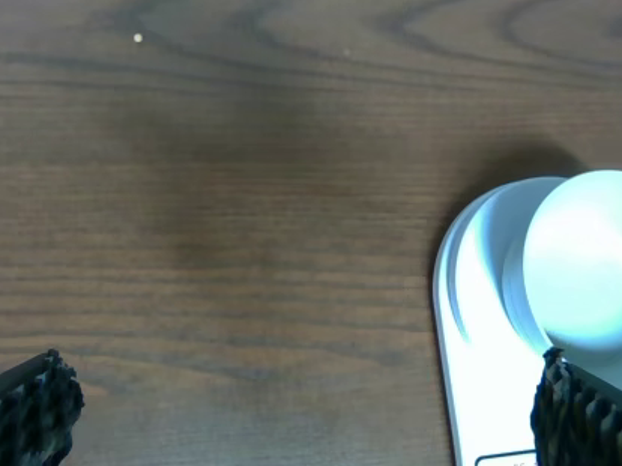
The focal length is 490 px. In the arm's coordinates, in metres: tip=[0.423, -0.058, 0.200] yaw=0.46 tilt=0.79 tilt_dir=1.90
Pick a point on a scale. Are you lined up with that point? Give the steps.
Scale: at (492, 364)
Where the gripper would land if lowered vertically: (262, 385)
Error right in the image: about 0.130 m
Error up in the image: about 0.013 m
Image right, in the arm's axes = (cos(yaw), sin(yaw)) = (cos(0.46), sin(0.46)) = (0.896, 0.444)
Image up, in the arm's axes = (-sin(yaw), cos(yaw)) = (-0.444, 0.896)
Move = error right * image right + error up * image up = 0.130 * (0.896, 0.444) + 0.013 * (-0.444, 0.896) = (0.111, 0.069) m
Target = tip + move = (0.423, -0.058) + (0.111, 0.069) = (0.534, 0.011) m
Distance to move = sqrt(0.111^2 + 0.069^2) = 0.131 m
Lined up (within 0.02 m)? 0.131 >= 0.02, so no
